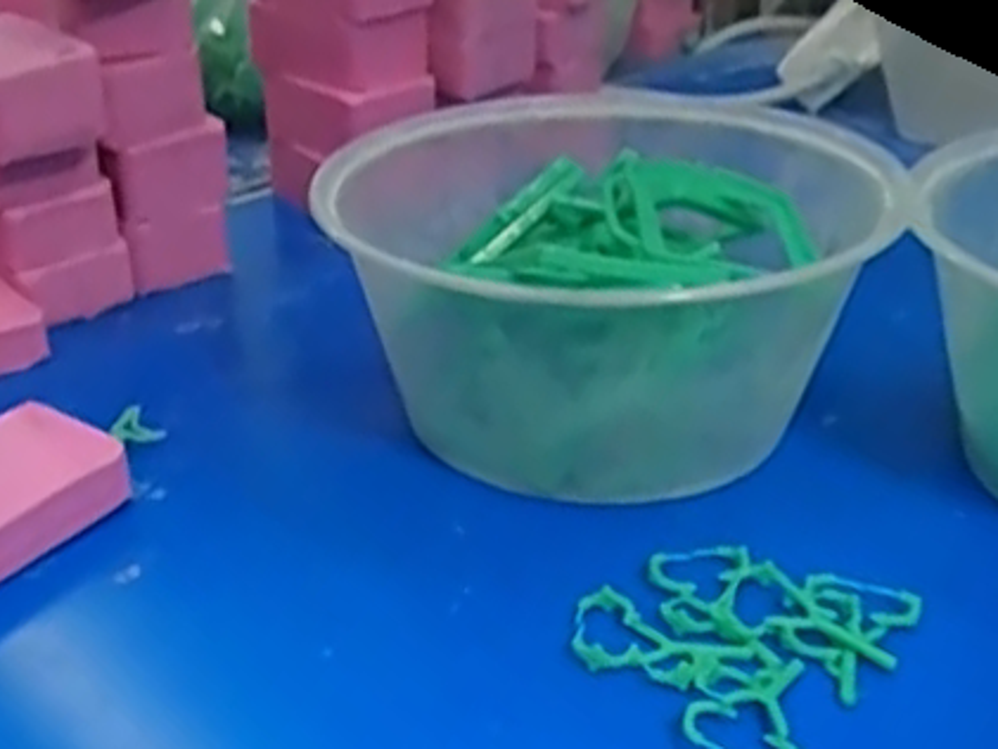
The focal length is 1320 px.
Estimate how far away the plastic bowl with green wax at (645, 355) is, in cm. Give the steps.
Opposite edges: (309, 208), (909, 208)
Real span ≈ 18.6 cm
Span in the image = 909 − 309 = 600 px
Depth = focal length × real span / span in the image = 1320 × 18.6 / 600 = 40.9 cm
